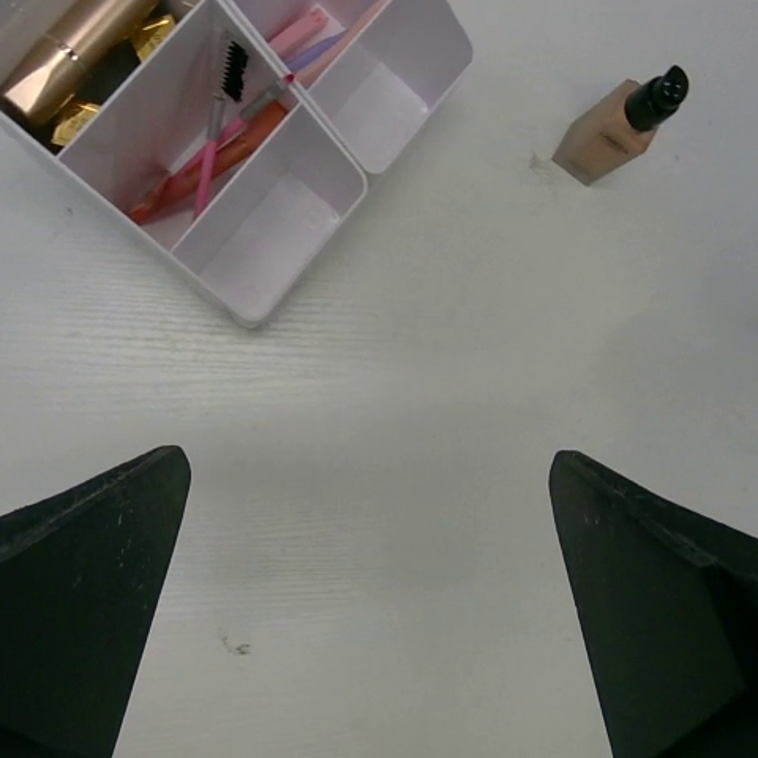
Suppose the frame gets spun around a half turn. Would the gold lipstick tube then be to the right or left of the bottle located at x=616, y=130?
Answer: right
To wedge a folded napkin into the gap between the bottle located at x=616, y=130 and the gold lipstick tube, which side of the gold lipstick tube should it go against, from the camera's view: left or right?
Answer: right
